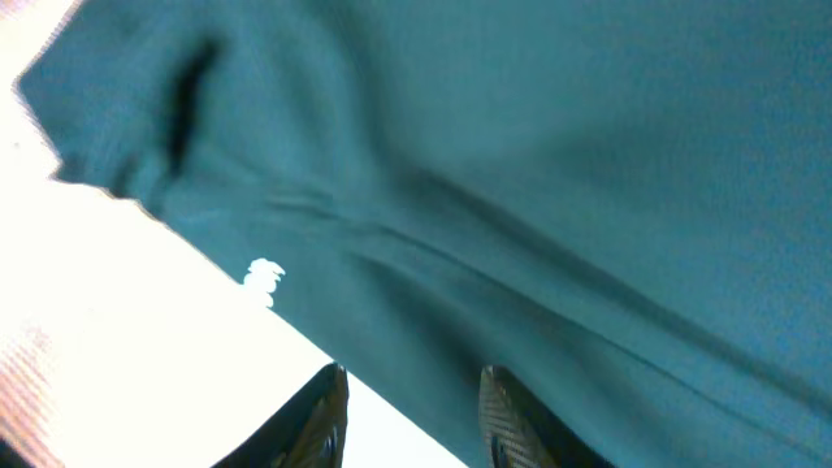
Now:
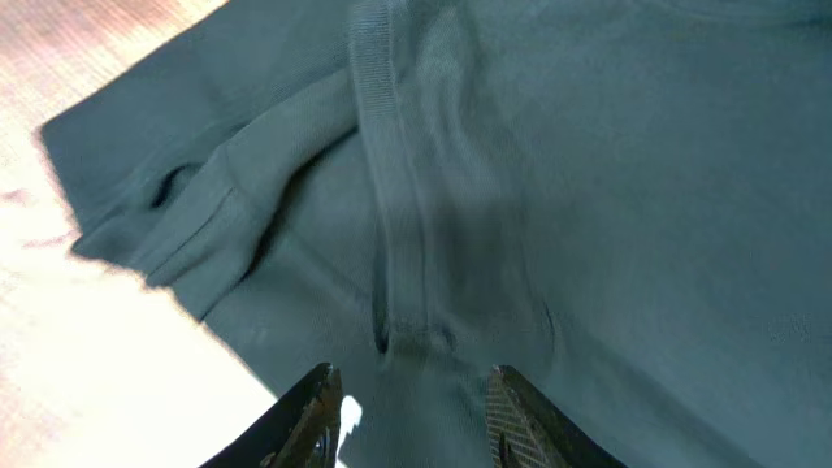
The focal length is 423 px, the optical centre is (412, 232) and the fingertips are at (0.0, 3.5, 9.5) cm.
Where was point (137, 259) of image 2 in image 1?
[92, 175]
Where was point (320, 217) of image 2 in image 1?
[223, 124]
